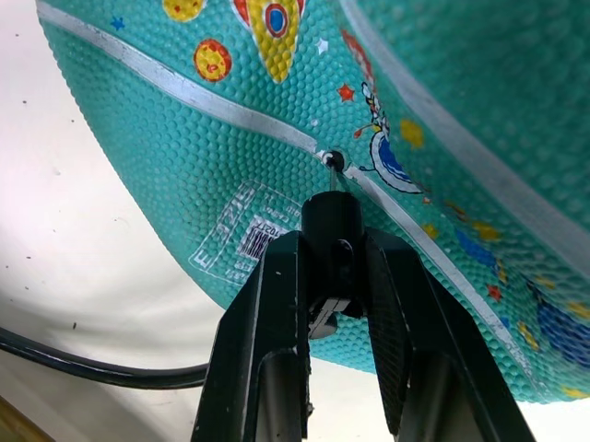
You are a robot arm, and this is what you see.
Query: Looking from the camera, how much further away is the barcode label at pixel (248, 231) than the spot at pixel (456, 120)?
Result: 4.9 centimetres
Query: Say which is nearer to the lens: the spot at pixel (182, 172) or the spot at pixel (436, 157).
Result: the spot at pixel (436, 157)
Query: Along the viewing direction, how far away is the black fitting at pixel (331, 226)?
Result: 9.1 centimetres
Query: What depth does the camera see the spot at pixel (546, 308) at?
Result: 8.6 centimetres
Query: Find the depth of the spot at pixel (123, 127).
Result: 9.7 centimetres
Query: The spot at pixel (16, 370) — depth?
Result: 15.8 centimetres
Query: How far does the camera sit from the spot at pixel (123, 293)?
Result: 17.3 centimetres
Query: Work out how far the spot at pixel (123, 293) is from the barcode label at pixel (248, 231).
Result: 9.9 centimetres
